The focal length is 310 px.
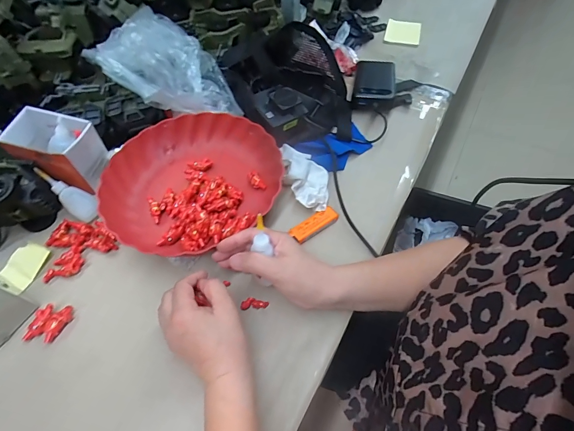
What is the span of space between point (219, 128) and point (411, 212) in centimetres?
92.7

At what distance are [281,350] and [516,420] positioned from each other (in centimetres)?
22.9

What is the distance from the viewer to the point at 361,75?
659 millimetres

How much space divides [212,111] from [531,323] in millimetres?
471

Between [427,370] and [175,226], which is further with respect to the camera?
[175,226]

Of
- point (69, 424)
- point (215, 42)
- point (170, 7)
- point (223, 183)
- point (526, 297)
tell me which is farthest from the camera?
point (170, 7)

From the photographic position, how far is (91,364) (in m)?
0.340

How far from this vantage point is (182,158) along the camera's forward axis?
503mm

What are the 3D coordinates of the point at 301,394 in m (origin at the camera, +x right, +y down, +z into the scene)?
(0.015, 0.188, 0.322)

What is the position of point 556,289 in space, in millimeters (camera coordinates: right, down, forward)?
(160, 44, 183)

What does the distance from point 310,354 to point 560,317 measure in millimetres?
233

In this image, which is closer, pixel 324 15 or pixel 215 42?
pixel 215 42

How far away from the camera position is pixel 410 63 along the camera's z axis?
0.661m

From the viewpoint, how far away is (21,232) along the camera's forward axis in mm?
441

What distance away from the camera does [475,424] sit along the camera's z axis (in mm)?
175

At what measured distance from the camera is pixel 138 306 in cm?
38.1

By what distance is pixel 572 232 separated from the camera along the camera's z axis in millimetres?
205

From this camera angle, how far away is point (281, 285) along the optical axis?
30.9 cm

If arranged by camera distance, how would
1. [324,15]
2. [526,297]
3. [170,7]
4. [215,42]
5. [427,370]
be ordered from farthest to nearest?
[324,15], [170,7], [215,42], [427,370], [526,297]

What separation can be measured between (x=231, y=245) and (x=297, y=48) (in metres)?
0.496

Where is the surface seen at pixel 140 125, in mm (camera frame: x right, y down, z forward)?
(-240, -148, 506)

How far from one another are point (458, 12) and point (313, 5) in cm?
52.3

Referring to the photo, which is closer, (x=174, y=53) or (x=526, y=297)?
(x=526, y=297)
